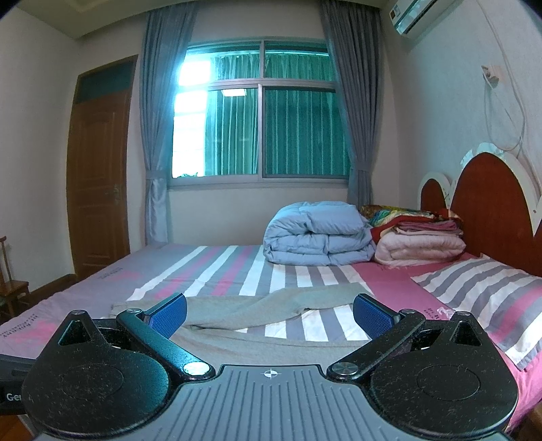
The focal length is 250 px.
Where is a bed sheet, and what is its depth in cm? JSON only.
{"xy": [157, 271], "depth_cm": 106.2}
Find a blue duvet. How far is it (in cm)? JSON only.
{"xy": [324, 233], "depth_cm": 118.1}
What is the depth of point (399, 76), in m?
1.645
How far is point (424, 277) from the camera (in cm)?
89.1
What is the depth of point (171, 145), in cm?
186.3
